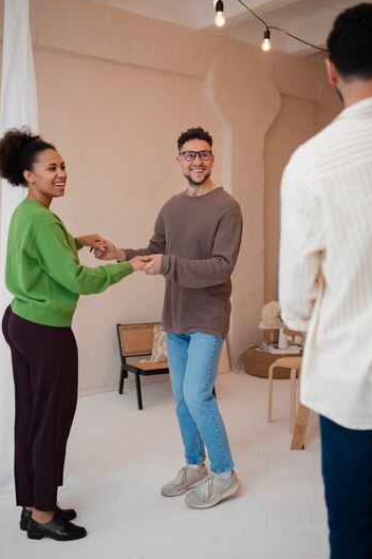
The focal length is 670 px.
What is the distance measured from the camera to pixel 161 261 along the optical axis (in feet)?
10.3

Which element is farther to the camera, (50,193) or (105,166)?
(105,166)

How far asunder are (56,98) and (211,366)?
3.24 meters

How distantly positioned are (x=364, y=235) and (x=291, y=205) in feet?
0.65

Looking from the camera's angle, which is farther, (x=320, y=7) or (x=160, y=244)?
(x=320, y=7)

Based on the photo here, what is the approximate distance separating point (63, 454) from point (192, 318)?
2.90ft

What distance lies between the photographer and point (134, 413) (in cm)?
525

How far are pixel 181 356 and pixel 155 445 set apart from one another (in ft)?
3.94

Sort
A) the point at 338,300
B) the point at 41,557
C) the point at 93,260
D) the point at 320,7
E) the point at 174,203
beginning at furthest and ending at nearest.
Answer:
the point at 320,7
the point at 93,260
the point at 174,203
the point at 41,557
the point at 338,300

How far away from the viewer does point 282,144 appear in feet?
25.2

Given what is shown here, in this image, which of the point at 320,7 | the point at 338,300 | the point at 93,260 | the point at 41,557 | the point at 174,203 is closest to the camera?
the point at 338,300

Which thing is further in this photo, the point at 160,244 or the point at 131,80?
the point at 131,80

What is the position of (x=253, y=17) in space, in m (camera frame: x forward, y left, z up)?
(6.71, -0.67, 2.63)

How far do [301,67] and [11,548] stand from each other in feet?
20.6

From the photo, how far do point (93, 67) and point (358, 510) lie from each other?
4.90m

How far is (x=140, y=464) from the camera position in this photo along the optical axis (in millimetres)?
4038

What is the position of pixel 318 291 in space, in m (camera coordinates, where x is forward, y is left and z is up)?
(1.81, -0.36, -0.03)

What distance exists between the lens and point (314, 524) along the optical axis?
313cm

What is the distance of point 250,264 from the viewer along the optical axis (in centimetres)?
719

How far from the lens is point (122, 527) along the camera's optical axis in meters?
3.15

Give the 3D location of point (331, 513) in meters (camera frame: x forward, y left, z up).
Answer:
(1.82, -0.40, -0.64)

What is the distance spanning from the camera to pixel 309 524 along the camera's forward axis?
313 centimetres

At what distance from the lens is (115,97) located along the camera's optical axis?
5.99 metres
